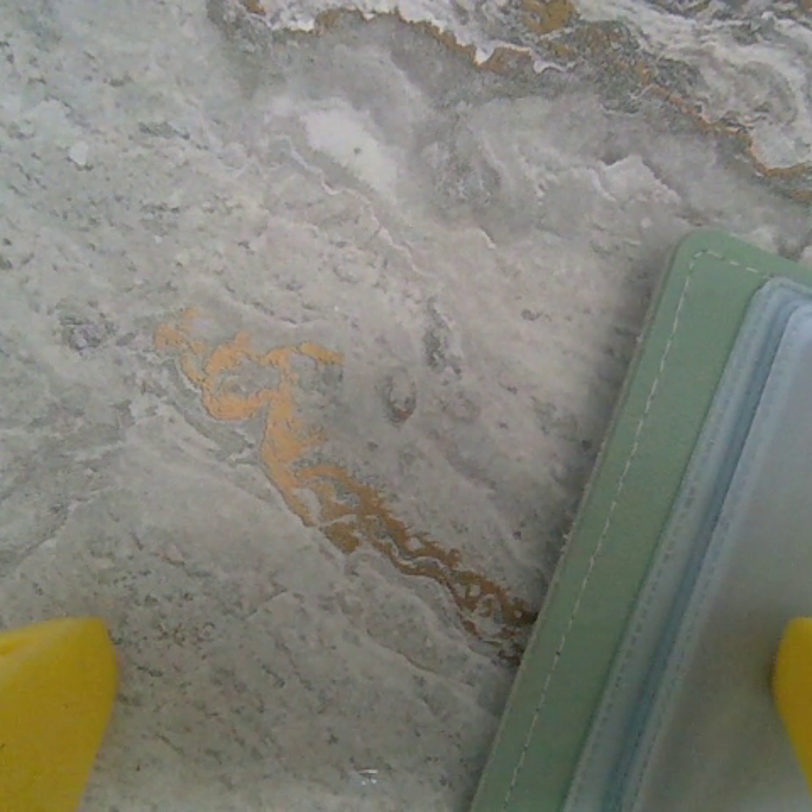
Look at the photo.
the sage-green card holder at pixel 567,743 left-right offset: right 0.7 inches
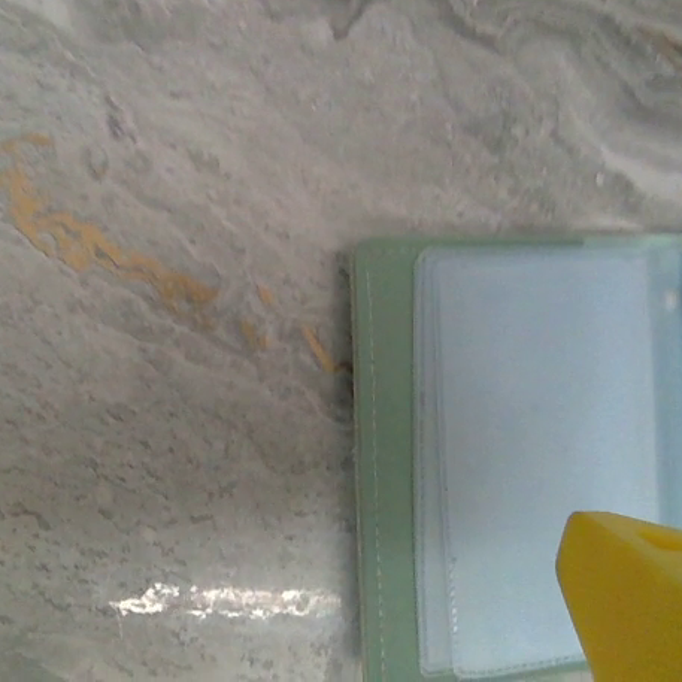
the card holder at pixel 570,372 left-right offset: right 2.9 inches
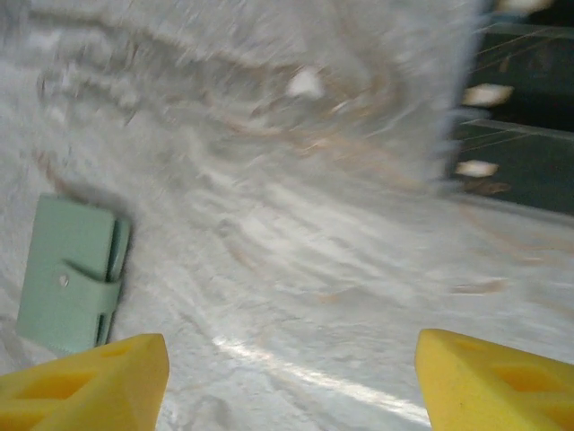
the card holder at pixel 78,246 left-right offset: left 5.7 inches
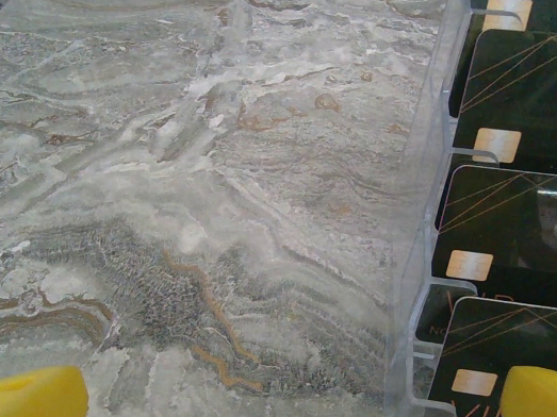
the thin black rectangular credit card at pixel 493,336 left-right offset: right 2.1 inches
